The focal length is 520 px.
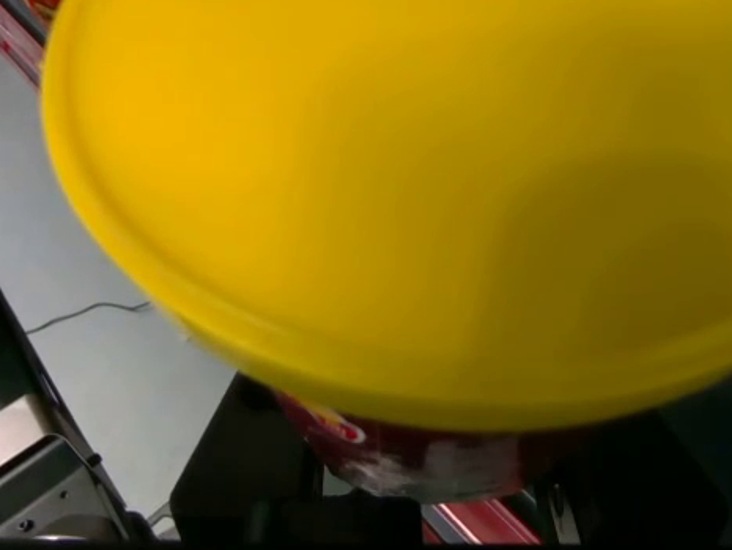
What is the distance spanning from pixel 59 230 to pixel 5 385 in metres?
1.320

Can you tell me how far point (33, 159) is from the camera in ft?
5.802

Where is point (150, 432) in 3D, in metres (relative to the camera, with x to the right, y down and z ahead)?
(-0.530, 0.388, 1.271)

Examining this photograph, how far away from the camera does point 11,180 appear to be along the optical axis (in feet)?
5.697

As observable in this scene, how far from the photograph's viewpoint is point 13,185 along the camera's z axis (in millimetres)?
1727

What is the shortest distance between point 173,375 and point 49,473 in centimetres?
93.9

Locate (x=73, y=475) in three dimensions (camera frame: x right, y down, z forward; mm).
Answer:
(-243, 166, 429)

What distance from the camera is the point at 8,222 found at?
1.652 metres

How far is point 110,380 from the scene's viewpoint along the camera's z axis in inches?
53.12

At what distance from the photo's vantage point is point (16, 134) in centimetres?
184.2

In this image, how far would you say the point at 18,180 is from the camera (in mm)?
1732

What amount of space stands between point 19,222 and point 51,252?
19.3 cm

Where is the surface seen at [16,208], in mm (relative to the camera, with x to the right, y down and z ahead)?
(-1132, -214, 1675)

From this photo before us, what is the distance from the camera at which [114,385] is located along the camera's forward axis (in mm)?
1341

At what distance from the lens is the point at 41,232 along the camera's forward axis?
1.610 m
